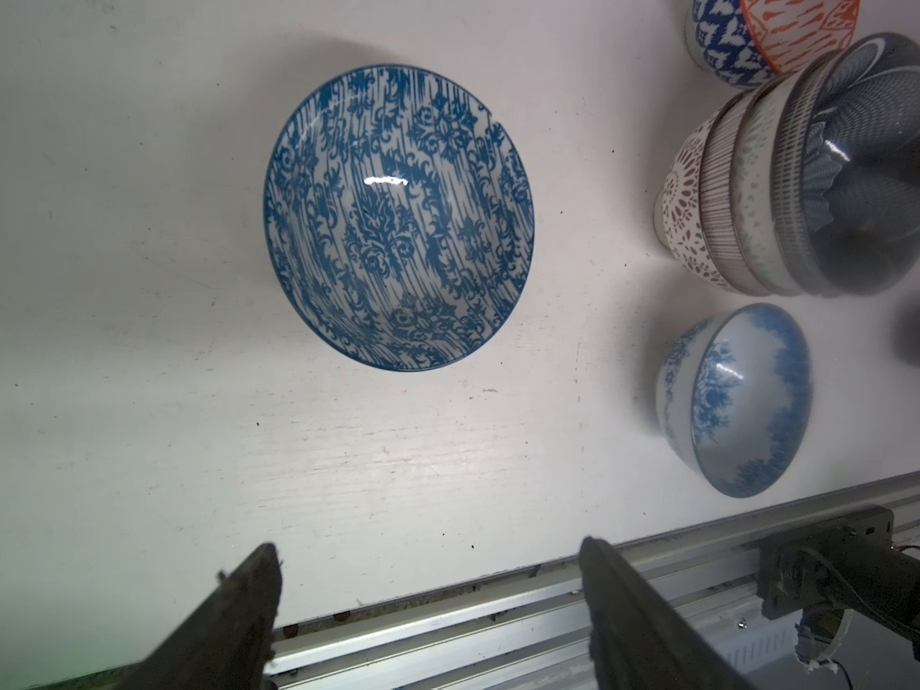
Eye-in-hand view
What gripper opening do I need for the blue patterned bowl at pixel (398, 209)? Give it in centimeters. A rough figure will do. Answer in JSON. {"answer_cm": 12}
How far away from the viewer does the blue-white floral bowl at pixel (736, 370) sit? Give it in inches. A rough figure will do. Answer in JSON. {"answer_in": 12}
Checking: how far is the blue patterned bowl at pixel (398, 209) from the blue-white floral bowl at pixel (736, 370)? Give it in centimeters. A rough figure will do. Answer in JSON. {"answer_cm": 28}
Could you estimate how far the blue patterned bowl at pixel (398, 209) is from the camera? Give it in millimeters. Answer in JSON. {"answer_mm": 207}
